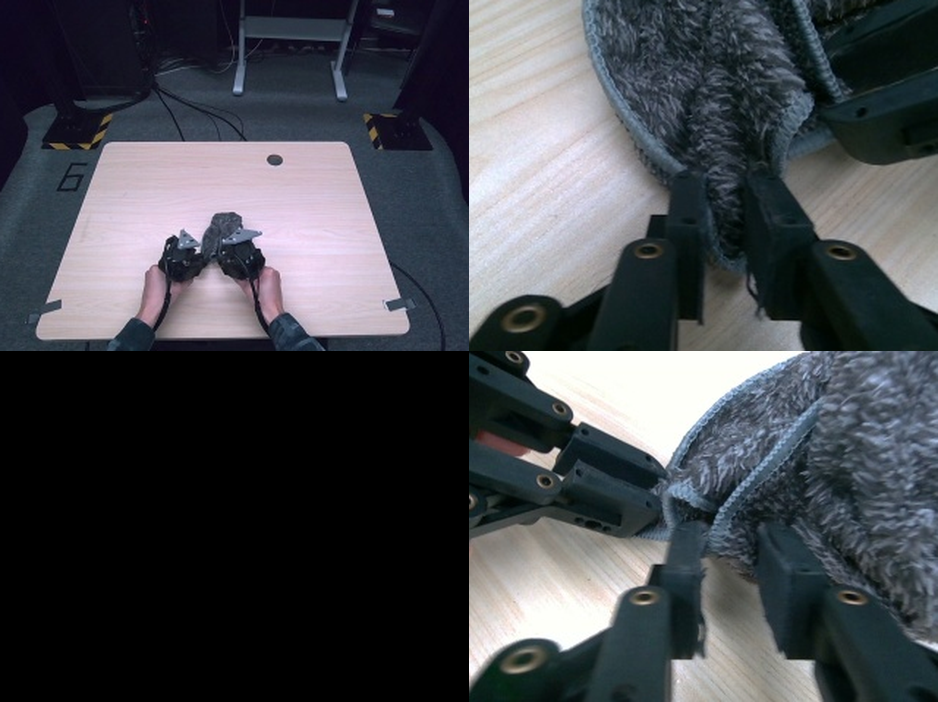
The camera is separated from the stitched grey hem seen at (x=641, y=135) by 9.7 centimeters.
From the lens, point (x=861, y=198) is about 12.3 centimeters away.
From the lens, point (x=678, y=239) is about 7.2 centimeters away.
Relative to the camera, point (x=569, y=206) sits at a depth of 11.3 centimeters.
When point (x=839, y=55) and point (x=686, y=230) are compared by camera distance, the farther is point (x=839, y=55).
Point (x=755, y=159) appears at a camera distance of 9.6 centimeters.
